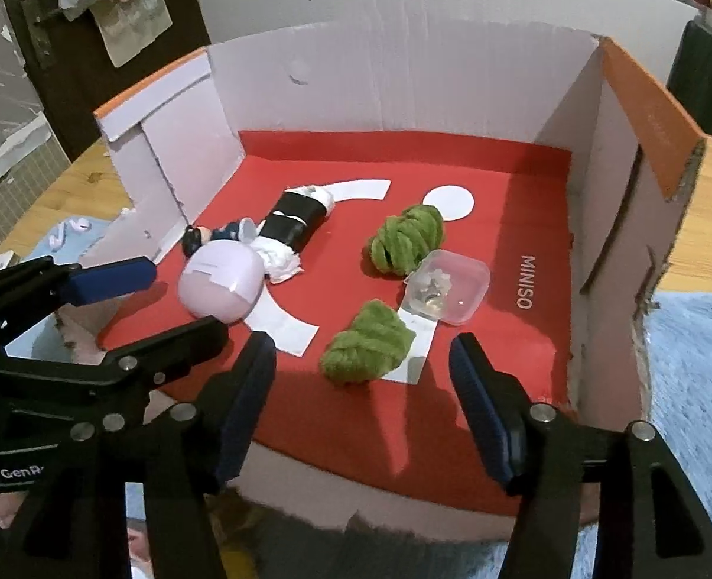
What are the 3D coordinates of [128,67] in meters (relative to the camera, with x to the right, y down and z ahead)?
(-0.823, -0.759, 0.928)

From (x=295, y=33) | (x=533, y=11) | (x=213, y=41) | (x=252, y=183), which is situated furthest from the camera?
(x=213, y=41)

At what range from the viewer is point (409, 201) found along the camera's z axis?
8.93 inches

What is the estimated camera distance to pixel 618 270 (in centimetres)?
12.3

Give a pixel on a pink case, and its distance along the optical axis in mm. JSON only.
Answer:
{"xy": [221, 289], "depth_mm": 170}

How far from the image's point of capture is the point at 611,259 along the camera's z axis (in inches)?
5.23

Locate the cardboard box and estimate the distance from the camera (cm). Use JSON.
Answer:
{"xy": [533, 159], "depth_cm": 20.3}

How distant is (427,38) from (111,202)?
347mm

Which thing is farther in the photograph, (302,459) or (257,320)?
(257,320)

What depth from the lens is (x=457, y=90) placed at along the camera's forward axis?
0.192 metres

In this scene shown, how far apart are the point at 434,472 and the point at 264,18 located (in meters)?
1.521

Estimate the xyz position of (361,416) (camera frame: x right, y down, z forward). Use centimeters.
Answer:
(0.2, 5.3, 14.5)

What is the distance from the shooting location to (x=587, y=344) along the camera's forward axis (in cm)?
14.2

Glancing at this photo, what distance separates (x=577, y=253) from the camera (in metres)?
0.172

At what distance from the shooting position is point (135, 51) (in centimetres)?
91.7

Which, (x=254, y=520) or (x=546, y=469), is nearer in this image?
(x=546, y=469)

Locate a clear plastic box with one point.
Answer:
(445, 286)

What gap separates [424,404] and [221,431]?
0.300ft

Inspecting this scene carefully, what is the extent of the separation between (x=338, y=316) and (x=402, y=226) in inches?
2.15

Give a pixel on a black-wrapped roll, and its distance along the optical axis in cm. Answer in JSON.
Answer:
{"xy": [298, 220], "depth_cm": 19.9}

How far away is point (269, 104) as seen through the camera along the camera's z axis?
0.806 ft
